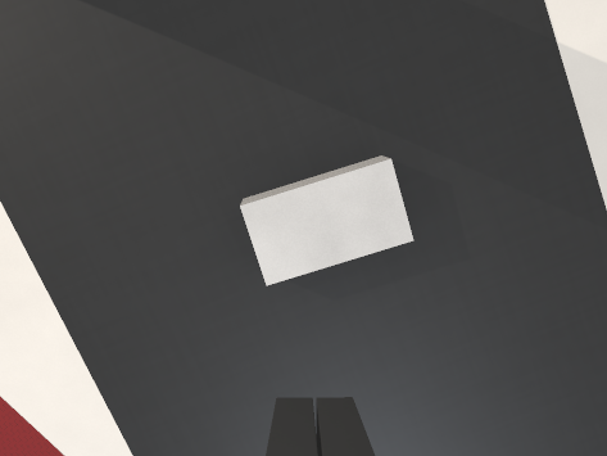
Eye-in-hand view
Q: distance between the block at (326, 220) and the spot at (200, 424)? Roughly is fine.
That's roughly 5 inches.
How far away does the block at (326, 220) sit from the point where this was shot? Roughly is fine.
9 inches or so.
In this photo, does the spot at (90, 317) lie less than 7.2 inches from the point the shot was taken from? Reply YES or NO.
NO
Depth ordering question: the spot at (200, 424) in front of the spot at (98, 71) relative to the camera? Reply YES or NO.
NO
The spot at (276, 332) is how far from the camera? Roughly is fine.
It's roughly 10 inches from the lens.
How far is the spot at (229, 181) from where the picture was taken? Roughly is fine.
9 inches, roughly.
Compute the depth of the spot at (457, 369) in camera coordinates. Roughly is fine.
I'd estimate 10 inches.
